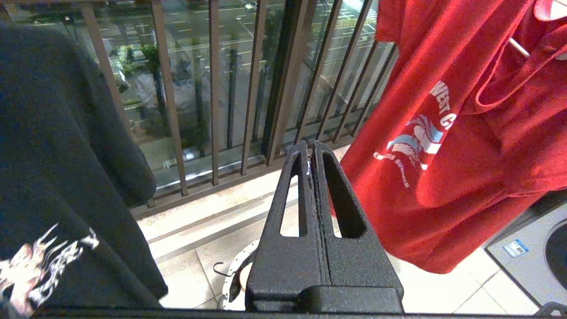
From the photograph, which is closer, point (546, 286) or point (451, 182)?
point (451, 182)

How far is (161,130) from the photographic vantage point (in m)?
0.862

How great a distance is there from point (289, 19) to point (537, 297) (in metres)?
1.724

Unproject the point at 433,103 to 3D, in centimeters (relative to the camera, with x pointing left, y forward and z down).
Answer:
(-25.2, 48.1, -10.1)

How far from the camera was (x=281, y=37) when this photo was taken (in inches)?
33.49

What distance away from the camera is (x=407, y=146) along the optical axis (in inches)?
21.65

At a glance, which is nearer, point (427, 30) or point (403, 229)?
point (427, 30)

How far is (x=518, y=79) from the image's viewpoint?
1.270ft

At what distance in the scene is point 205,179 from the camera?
113.5cm

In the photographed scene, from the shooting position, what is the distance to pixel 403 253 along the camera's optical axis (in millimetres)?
668

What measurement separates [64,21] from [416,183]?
726 millimetres

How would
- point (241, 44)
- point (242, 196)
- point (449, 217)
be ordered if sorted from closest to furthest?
point (449, 217) < point (241, 44) < point (242, 196)

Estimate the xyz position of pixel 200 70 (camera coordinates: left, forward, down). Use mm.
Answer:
(226, 769, -249)

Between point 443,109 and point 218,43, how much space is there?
1.759 ft

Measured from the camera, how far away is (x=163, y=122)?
0.842 m

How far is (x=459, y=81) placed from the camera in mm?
431

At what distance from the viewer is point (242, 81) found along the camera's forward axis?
2.909 ft

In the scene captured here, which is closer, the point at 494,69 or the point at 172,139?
the point at 494,69

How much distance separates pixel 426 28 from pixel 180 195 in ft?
3.122

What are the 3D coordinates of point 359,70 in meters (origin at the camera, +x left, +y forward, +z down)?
(-0.299, 1.131, -0.364)

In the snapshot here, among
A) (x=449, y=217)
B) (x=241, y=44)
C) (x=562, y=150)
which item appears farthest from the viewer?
(x=241, y=44)

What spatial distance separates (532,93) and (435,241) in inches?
13.82

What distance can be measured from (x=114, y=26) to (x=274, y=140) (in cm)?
67.2
